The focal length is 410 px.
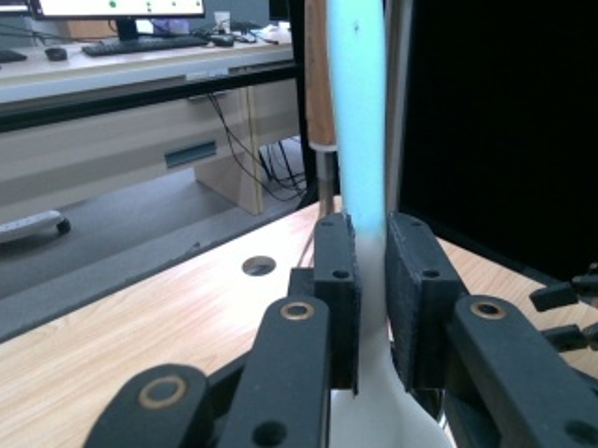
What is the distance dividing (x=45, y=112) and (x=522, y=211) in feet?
4.398

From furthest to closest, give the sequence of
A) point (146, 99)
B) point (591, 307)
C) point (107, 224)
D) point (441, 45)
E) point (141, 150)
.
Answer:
point (107, 224), point (141, 150), point (441, 45), point (146, 99), point (591, 307)

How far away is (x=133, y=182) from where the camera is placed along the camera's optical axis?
1497mm

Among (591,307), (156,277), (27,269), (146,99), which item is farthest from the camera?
(27,269)

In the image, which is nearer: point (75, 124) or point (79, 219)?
point (75, 124)

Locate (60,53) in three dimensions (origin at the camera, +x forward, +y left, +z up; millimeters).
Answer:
(1344, 760, 548)

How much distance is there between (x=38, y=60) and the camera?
1.330m

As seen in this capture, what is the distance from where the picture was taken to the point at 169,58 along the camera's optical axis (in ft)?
4.628

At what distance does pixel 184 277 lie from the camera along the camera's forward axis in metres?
0.581

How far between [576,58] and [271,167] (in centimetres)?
134.1

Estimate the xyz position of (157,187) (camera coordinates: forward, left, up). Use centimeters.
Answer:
(217.2, 73.3, 19.1)

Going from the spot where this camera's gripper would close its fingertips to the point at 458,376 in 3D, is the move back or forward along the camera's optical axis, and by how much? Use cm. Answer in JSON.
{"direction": "back", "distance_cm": 4.2}

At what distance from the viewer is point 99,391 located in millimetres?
426

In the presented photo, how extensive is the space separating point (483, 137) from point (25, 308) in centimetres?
161.4

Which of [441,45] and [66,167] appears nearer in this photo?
[441,45]

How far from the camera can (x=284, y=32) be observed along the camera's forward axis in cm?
182.9

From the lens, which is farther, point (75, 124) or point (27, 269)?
point (27, 269)

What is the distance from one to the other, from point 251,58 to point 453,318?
1.633 m

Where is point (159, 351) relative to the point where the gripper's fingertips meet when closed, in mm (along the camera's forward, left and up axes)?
(353, 173, -136)

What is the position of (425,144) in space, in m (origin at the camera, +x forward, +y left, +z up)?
(1.426, -0.453, 0.285)

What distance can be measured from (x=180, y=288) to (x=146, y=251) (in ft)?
3.983

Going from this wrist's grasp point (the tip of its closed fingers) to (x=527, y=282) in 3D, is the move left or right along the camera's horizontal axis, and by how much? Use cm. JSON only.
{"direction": "right", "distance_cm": 29.4}

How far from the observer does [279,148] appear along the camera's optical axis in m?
2.011

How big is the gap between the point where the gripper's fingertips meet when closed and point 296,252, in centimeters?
50.8

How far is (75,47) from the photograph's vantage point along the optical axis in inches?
60.30

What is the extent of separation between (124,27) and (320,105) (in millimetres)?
1747

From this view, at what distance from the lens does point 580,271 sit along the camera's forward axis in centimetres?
117.8
